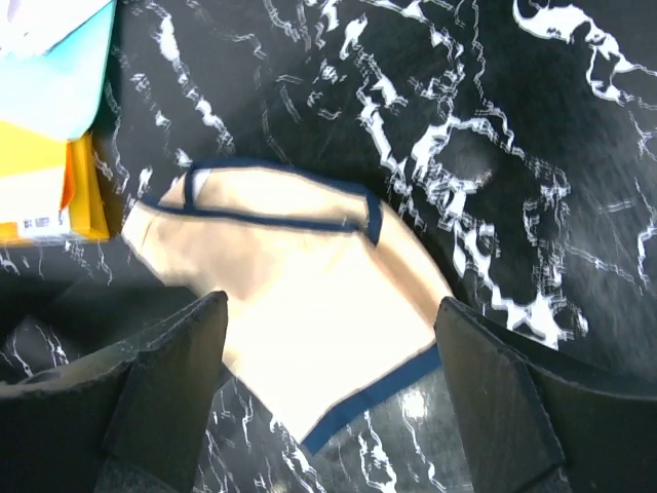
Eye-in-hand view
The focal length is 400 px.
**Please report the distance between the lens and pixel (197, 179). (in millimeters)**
284 millimeters.

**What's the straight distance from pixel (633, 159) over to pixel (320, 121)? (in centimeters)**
16.6 centimeters.

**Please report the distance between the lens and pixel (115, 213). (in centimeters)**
32.9 centimeters.

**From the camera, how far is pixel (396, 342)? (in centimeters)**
24.6 centimeters.

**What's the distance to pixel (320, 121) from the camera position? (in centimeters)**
24.7 centimeters.

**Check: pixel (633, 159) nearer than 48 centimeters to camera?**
Yep.

